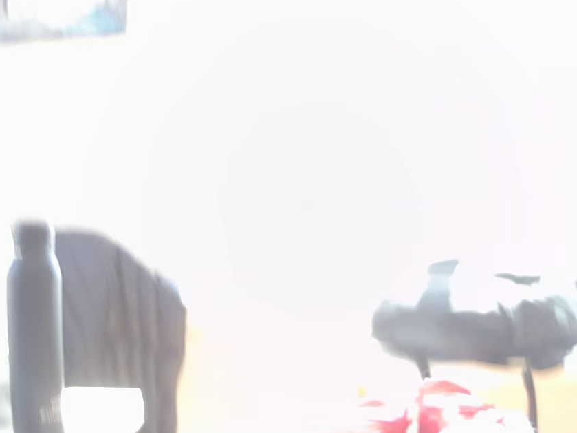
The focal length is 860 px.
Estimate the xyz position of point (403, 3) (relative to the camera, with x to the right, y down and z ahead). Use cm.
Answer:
(25.8, -48.8, 187.7)

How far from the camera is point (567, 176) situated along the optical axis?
1.89 m

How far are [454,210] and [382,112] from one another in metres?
0.27

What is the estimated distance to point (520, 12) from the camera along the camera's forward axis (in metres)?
1.87

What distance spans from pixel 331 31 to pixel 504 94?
0.42 meters

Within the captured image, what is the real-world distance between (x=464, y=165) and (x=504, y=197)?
0.387ft

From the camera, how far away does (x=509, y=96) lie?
188.2 centimetres

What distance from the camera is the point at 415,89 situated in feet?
6.18

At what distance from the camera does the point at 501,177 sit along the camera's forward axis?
6.205 feet

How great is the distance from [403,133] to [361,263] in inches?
12.03

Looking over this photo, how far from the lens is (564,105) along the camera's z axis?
74.03 inches

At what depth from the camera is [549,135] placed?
188.5 centimetres

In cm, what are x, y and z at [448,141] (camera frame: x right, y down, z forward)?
(35.9, -17.0, 188.9)

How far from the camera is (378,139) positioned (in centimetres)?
189.0

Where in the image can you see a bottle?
(34, 334)
